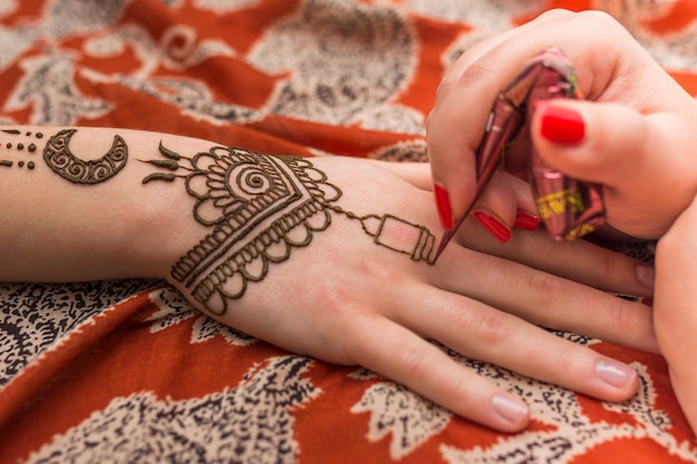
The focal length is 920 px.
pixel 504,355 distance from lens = 13.9 inches.
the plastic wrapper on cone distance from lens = 12.6 inches.
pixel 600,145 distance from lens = 11.8 inches.
